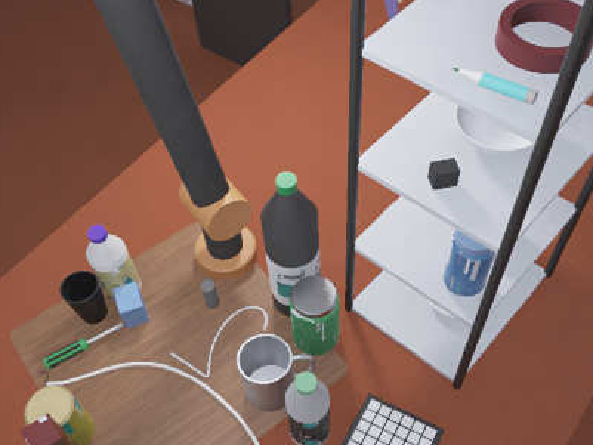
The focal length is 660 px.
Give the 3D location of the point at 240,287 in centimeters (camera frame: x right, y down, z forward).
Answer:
(-10.3, 11.9, 120.2)

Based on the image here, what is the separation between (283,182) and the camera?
3.077 ft

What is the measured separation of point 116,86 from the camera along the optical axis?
278.2 centimetres

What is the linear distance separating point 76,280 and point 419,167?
632 mm

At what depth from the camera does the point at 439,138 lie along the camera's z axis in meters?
0.895

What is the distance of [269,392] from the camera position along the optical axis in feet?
3.254

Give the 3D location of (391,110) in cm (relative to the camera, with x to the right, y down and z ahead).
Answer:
(20.8, -24.6, 147.2)

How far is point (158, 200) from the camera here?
134.3 cm

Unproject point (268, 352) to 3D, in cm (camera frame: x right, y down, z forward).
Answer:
(-4.6, 21.1, 106.1)

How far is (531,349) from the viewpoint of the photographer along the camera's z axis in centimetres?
109.7

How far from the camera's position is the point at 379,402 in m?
1.033

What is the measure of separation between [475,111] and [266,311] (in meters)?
0.610

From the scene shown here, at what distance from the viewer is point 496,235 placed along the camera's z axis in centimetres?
79.0

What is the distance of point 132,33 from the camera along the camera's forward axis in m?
0.791
